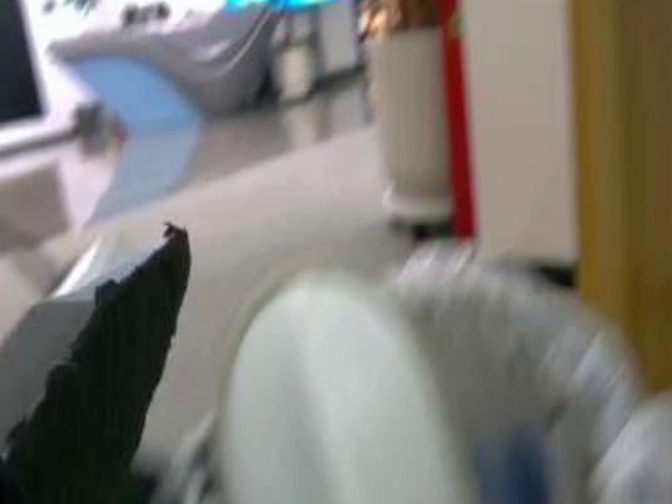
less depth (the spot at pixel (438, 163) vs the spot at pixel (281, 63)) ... The spot at pixel (438, 163).
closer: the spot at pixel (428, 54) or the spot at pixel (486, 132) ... The spot at pixel (486, 132).
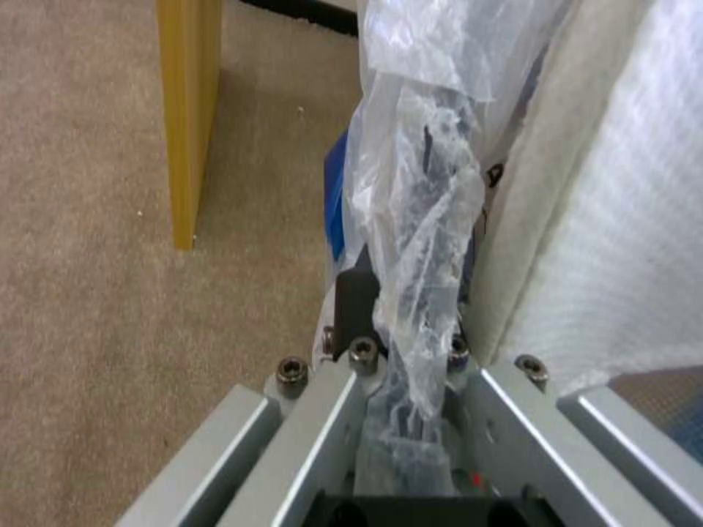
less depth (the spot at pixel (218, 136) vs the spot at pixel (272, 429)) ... The spot at pixel (272, 429).
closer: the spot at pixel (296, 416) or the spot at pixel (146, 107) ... The spot at pixel (296, 416).
